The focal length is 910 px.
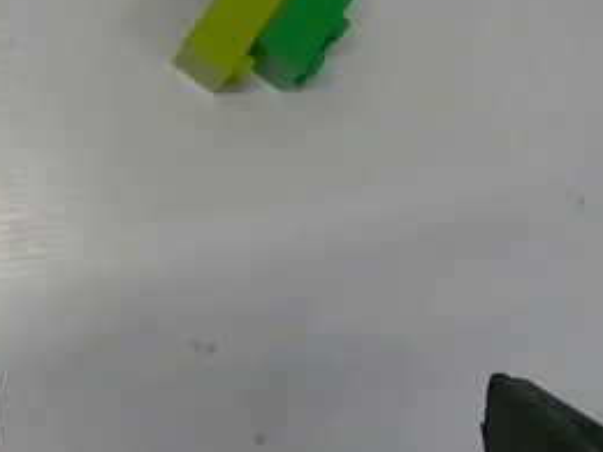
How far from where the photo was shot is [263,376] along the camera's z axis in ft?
1.10

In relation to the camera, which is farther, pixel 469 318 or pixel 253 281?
pixel 469 318

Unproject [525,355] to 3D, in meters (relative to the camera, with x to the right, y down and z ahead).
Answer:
(0.089, 0.052, 0.364)

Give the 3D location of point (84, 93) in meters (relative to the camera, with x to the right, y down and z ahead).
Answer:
(-0.077, -0.046, 0.322)

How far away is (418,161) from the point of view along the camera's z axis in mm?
355

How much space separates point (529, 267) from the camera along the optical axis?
366 mm

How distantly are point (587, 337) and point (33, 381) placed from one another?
0.716ft

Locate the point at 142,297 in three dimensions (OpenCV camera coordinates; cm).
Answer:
(-5.7, 2.6, 32.3)

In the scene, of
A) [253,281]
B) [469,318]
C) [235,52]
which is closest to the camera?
[235,52]

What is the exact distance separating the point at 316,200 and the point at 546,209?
0.315 ft

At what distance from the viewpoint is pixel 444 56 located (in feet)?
1.18

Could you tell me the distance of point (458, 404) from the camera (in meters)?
0.35

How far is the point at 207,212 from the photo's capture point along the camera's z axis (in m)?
0.33

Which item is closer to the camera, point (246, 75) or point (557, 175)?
point (246, 75)

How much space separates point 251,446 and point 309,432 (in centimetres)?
2.3

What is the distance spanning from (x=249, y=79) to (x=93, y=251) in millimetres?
85

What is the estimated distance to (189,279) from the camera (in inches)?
12.93

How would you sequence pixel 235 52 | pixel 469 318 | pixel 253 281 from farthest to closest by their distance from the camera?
pixel 469 318 > pixel 253 281 > pixel 235 52

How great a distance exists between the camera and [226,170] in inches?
13.17

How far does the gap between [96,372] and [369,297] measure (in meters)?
0.11

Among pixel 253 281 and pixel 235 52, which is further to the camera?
pixel 253 281

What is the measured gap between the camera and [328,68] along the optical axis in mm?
347

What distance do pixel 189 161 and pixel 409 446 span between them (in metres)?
0.14
